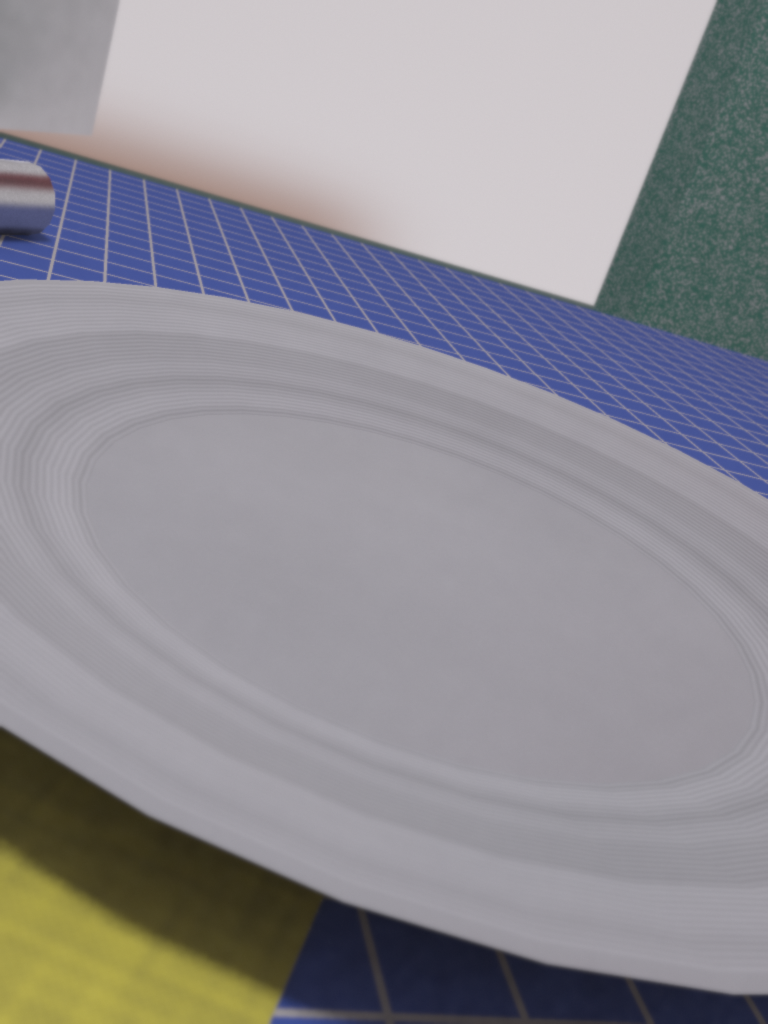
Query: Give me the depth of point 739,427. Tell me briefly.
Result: It's 20.1 inches away.
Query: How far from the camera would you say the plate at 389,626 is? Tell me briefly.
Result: Roughly 8.2 inches.
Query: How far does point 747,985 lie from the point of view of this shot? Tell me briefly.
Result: The depth is 4.9 inches.
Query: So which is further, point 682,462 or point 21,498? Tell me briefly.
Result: point 682,462
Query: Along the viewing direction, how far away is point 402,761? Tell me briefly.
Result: That's 6.5 inches.
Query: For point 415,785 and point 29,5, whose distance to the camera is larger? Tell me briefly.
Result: Point 29,5 sits farther back.
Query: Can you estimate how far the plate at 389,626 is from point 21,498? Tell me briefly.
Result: That's roughly 2.9 inches.
